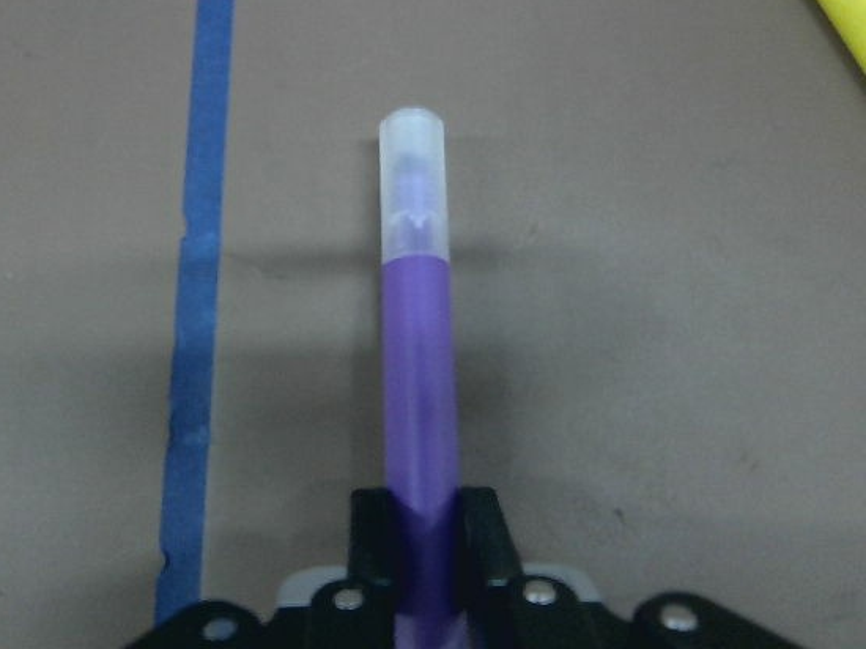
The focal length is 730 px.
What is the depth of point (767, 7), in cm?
20.0
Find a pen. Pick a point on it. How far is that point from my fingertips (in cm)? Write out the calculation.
Where the fingertips would meet: at (422, 535), depth ≈ 16.0 cm
Pen: at (419, 389), depth ≈ 15.0 cm
Ahead = object depth - fingertip depth = 15.0 - 16.0 = -1.0 cm
Right of the fingertips ≈ -0.1 cm
Down from the fingertips ≈ -3.4 cm
Total distance = √(ahead² + right² + down²) = √((-1.0)² + (-0.1)² + (-3.4)²) = 3.5 cm
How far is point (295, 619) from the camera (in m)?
0.11
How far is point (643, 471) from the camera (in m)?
0.17
